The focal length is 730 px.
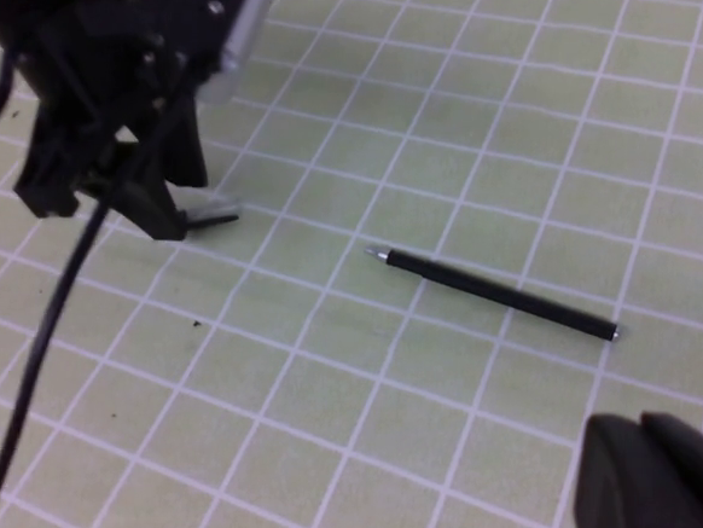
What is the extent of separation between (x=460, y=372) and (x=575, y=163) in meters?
0.136

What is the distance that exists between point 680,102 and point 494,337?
0.178 meters

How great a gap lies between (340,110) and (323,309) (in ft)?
0.430

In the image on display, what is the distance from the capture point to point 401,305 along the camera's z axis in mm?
362

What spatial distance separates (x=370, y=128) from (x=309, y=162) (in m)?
0.041

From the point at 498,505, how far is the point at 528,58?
0.260m

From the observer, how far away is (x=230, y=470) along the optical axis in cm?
32.7

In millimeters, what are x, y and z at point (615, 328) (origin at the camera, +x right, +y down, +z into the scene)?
(121, 30, 340)

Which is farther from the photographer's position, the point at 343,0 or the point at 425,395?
the point at 343,0

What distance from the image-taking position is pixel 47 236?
0.402 m

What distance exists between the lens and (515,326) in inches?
13.78

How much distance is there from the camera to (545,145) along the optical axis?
40.2cm

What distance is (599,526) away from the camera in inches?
4.19

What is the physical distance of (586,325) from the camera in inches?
13.50

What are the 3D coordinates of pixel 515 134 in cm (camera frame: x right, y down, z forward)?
(9.0, -7.2, 40.8)

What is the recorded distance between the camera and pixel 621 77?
422 millimetres

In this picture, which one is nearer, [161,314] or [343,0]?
[161,314]

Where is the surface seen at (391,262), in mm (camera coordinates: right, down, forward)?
(20, -1, 370)

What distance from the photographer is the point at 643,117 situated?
1.330ft

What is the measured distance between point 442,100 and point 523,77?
4.9 centimetres
